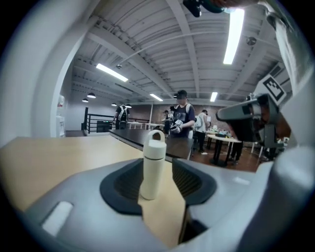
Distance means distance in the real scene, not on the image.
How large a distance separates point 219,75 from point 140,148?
3.394 metres

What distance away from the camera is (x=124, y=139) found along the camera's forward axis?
80.9cm

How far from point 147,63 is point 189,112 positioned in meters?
2.186

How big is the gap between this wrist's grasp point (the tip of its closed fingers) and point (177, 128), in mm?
960

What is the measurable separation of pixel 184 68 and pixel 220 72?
1.301m

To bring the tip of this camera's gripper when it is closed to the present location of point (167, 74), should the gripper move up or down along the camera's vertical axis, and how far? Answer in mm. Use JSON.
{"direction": "up", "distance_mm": 2029}

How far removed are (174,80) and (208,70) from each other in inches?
60.92

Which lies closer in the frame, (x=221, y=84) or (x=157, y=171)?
(x=157, y=171)

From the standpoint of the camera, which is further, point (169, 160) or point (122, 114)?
point (122, 114)

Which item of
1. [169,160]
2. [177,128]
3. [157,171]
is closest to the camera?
[157,171]

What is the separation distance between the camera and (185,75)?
2552 millimetres

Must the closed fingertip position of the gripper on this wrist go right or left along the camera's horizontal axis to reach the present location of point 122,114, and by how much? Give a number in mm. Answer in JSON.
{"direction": "left", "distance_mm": 1312}

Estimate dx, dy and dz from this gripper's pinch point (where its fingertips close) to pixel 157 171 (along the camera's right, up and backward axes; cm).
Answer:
(-1.1, -7.0, -5.8)

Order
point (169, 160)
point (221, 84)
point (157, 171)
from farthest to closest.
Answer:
point (221, 84)
point (169, 160)
point (157, 171)

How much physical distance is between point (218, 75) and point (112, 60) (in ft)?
12.520

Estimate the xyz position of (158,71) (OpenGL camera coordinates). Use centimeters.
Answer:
(1.5, 201.3, -254.8)

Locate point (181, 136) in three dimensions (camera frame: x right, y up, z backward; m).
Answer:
(0.391, -0.243, -1.242)

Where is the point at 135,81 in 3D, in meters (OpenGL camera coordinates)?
(-1.135, 2.129, -3.402)

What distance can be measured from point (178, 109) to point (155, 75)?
2.037 m

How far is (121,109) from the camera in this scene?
251.3 centimetres

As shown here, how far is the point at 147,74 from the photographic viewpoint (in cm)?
223.9

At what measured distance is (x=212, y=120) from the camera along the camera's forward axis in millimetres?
3870

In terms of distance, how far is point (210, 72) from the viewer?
1982 mm

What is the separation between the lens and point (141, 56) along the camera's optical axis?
5.881 ft

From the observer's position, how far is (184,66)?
2076 mm

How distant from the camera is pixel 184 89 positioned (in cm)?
377.0
